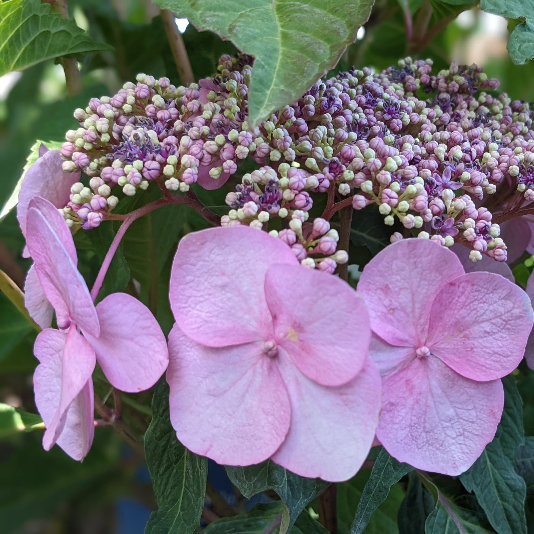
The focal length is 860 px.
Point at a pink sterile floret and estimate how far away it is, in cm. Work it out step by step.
Location: (75, 351)
Opposite edges: (47, 201), (86, 453)
Apparent size = √((86 − 47)² + (453 − 201)²) = 255 px
Real size ≈ 4.6 cm
Distance = focal length × real size ÷ apparent size = 860 × 4.6 ÷ 255 = 15.5 cm
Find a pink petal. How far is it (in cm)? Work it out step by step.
Location: (226, 400)
Opposite edges: (169, 337), (273, 452)
Apparent size = √((273 − 169)² + (452 − 337)²) = 155 px
Real size ≈ 2.8 cm
Distance = focal length × real size ÷ apparent size = 860 × 2.8 ÷ 155 = 15.5 cm
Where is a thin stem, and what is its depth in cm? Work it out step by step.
Location: (118, 240)
Opposite edges: (91, 297), (160, 199)
Apparent size = √((160 − 91)² + (297 − 199)²) = 120 px
Real size ≈ 2.3 cm
Distance = focal length × real size ÷ apparent size = 860 × 2.3 ÷ 120 = 16.5 cm
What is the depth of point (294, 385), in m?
0.151
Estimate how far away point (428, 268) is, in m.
0.152
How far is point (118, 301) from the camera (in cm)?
15.5
